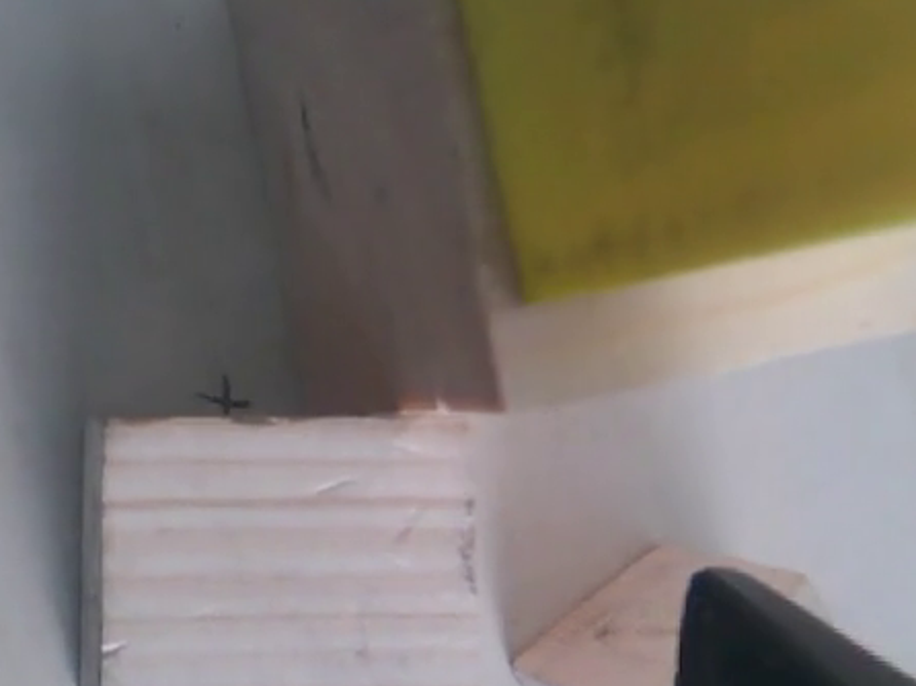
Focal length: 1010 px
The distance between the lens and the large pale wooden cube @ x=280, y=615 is 0.130 m.
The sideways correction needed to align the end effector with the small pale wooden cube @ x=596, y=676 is 0.028 m to the right.
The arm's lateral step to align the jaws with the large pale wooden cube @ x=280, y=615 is 0.007 m to the left.
